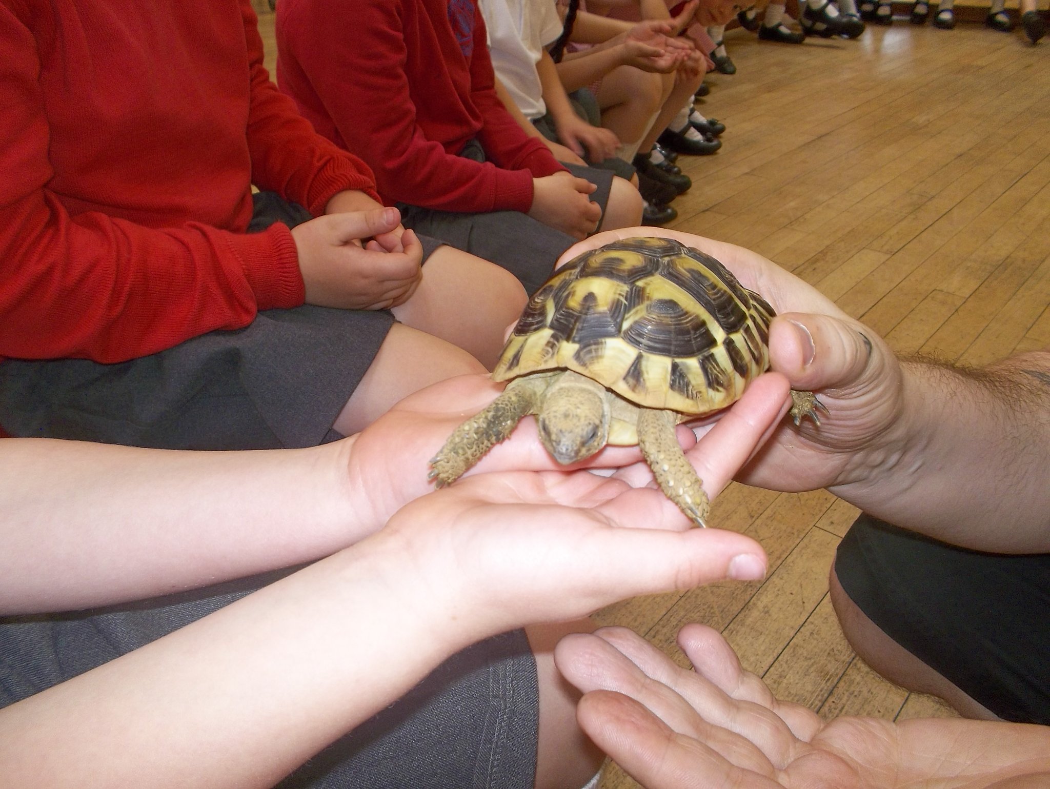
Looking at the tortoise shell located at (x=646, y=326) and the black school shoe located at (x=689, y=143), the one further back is the black school shoe.
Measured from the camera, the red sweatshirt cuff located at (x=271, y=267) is 49 cm away.
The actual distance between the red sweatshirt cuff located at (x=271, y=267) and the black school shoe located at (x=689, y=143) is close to 103 cm.
